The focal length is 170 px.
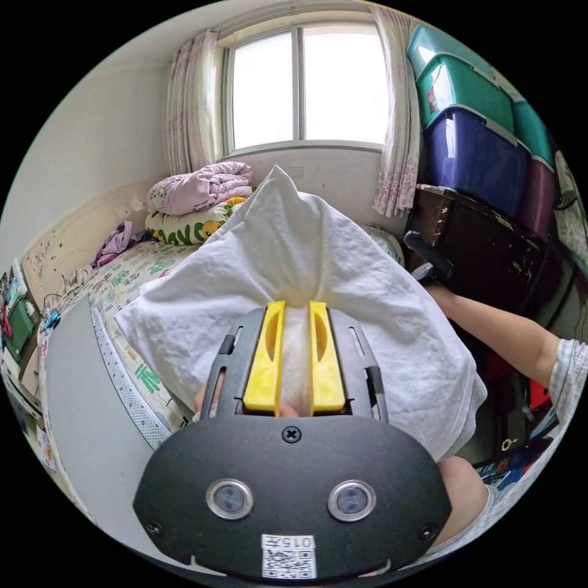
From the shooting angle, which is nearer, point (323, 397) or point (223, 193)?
point (323, 397)

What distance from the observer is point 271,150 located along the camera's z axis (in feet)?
3.313

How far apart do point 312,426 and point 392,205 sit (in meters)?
1.155

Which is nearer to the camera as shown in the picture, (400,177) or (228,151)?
(400,177)

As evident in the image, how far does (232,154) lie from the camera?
121.0cm

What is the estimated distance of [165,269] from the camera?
2.285 ft

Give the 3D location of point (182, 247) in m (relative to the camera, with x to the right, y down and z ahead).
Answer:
(-0.712, -0.319, 0.910)

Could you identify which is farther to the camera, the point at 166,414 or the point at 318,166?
the point at 318,166

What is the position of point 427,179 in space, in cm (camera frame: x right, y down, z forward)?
(70.5, -63.8, 62.3)

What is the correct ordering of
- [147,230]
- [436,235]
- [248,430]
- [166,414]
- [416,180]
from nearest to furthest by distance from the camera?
1. [248,430]
2. [166,414]
3. [436,235]
4. [416,180]
5. [147,230]

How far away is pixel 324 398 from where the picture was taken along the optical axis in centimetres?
6.2

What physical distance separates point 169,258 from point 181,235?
207mm

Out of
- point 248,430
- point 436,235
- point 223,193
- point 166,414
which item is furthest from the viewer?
point 223,193

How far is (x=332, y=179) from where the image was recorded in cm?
101.2

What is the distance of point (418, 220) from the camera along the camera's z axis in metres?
0.724

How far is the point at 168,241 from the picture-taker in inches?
38.34

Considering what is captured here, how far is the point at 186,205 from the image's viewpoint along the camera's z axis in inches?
32.12

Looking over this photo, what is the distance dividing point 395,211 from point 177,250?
134.0 centimetres

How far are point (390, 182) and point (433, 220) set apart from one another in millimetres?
460

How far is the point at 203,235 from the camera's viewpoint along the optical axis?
86.3cm

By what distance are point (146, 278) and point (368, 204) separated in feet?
4.611

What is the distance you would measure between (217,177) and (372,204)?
3.342 feet

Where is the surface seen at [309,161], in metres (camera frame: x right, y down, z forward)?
(0.091, -0.962, 0.977)
